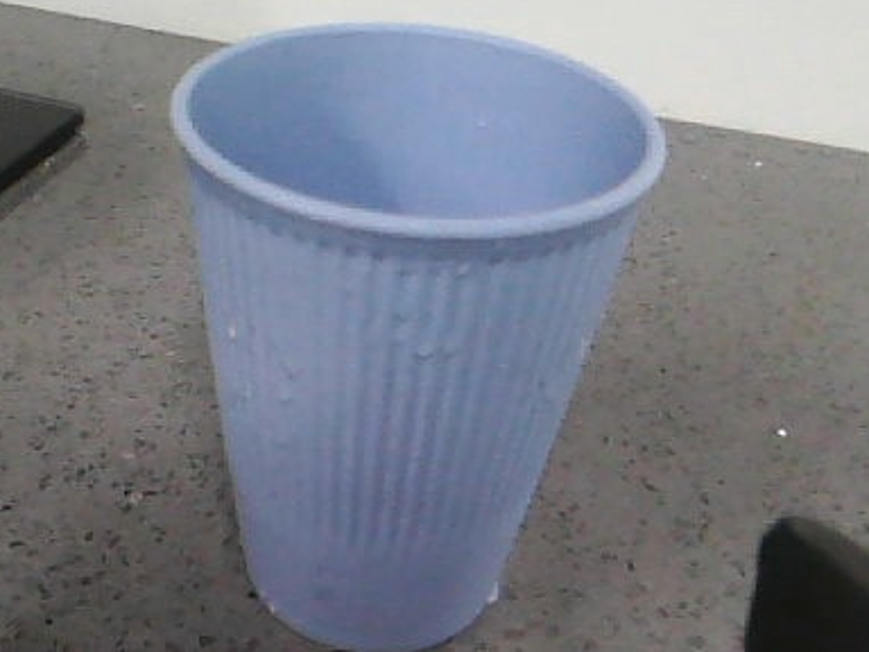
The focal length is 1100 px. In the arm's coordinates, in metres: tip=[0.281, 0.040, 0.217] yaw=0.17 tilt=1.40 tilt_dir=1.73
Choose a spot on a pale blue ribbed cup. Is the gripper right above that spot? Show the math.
Pale blue ribbed cup: at (419, 193)
Going straight down, the gripper lands: below the picture
Offset right in the picture ≈ 0.015 m
Offset up in the picture ≈ 0.118 m
Picture right, in the arm's axes = (cos(yaw), sin(yaw)) = (cos(0.17), sin(0.17)) = (0.986, 0.169)
Picture up, in the arm's axes = (-sin(yaw), cos(yaw)) = (-0.169, 0.986)
Move = offset right × picture right + offset up × picture up = 0.015 × (0.986, 0.169) + 0.118 × (-0.169, 0.986) = (-0.005, 0.119) m
New position = tip + move = (0.281, 0.040) + (-0.005, 0.119) = (0.276, 0.159) m
Distance to move = √((-0.005)² + 0.119²) = 0.119 m
Lined up (within 0.02 m)? 0.119 ≥ 0.02, so no
